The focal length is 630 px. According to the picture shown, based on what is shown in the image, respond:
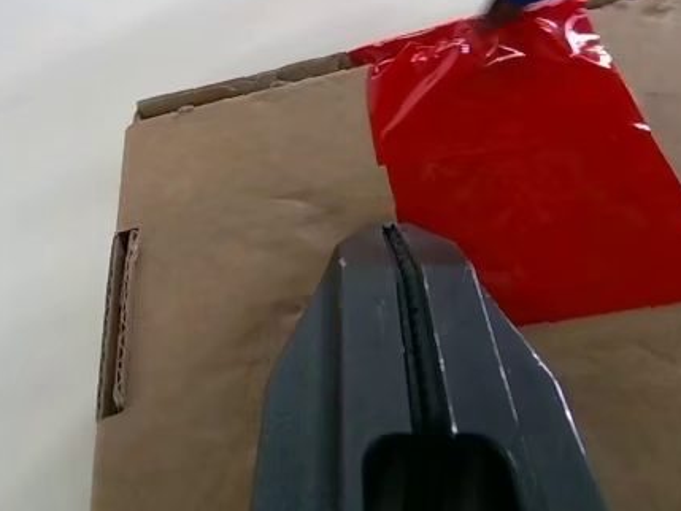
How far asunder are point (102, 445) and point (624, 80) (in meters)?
0.109

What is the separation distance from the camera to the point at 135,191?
12.4 centimetres

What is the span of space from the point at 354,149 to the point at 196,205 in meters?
0.032

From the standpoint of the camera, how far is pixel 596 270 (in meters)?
0.096

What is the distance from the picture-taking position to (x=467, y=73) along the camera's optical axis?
118mm

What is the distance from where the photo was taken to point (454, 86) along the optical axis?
11.7 centimetres

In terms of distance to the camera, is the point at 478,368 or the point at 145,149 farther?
the point at 145,149

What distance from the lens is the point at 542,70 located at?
0.115 meters

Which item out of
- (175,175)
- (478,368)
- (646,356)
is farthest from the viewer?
(175,175)

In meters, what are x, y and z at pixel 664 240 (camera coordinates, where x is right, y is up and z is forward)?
(0.050, 0.002, 0.097)

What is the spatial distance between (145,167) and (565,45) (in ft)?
0.283

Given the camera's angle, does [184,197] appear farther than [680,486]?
Yes

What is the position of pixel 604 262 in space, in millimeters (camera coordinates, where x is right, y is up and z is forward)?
(41, -1, 97)

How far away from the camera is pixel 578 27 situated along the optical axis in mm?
118

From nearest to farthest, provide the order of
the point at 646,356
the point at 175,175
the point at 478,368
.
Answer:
the point at 478,368 → the point at 646,356 → the point at 175,175

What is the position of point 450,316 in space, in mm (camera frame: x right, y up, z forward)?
(12, -7, 68)

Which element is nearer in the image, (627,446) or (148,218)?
(627,446)

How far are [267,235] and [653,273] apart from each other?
0.206 feet

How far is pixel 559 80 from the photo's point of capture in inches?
4.48

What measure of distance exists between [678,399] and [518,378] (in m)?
0.037

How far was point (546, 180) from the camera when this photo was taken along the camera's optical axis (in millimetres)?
105

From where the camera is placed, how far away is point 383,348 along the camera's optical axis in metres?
0.064

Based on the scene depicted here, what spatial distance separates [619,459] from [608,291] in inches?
0.96
